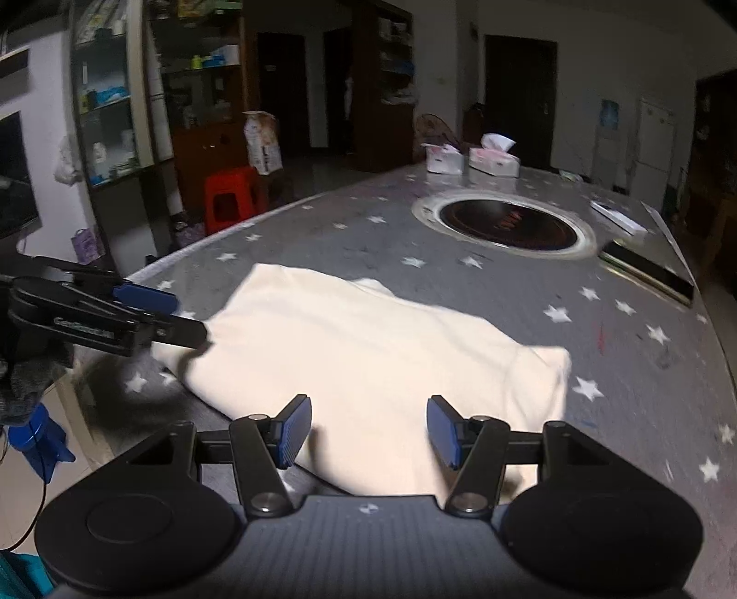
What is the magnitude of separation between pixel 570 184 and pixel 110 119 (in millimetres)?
1907

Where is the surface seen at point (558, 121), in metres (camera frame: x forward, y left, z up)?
(3.539, -2.565, 2.665)

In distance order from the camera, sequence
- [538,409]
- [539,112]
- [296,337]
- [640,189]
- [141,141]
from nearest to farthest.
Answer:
[538,409] < [296,337] < [141,141] < [640,189] < [539,112]

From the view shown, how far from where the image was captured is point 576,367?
23.6cm

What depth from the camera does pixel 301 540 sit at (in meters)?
0.044

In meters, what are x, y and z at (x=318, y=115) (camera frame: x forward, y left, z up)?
(4.355, 0.740, 2.979)

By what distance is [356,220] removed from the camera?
50.2 centimetres

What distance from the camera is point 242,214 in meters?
1.890

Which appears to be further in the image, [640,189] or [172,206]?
[640,189]

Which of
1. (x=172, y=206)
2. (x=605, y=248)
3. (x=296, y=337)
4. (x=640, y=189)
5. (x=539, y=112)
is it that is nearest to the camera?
(x=296, y=337)

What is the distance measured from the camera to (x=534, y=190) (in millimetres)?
695

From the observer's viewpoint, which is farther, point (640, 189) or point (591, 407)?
point (640, 189)

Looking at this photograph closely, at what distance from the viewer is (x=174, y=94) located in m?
1.609

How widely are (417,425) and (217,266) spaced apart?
324mm

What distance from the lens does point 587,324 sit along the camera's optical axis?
0.281 metres

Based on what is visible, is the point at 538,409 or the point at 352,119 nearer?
the point at 538,409

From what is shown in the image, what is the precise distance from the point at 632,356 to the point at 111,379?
462mm

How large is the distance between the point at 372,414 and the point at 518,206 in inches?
22.18

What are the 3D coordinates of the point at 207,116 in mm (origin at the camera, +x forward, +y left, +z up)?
(1918, 1138, 1426)

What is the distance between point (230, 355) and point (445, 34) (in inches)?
180.97

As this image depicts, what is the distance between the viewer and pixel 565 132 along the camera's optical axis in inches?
140.20

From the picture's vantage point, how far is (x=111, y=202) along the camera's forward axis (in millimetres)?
1368

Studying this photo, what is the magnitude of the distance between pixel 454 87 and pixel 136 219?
3761 millimetres
